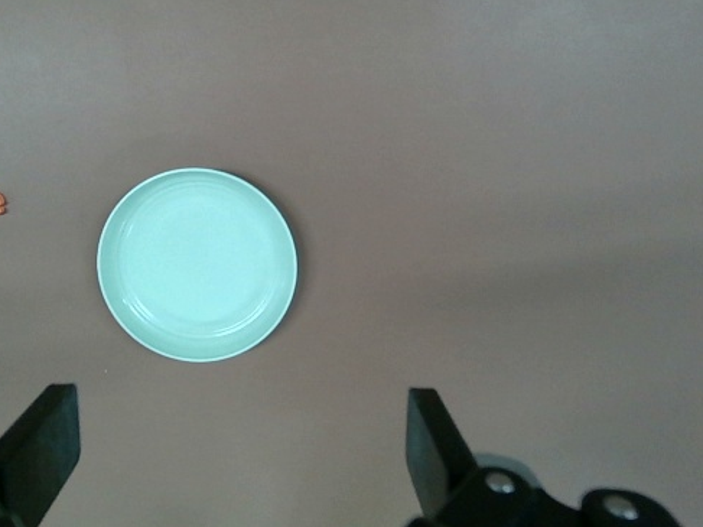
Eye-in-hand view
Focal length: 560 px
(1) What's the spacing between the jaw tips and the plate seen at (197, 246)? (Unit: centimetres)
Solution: about 41.6 centimetres
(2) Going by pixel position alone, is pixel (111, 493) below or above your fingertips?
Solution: below
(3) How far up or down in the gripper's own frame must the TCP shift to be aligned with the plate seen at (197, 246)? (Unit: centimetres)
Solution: 3.8 centimetres down
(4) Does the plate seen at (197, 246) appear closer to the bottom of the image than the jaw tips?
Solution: no
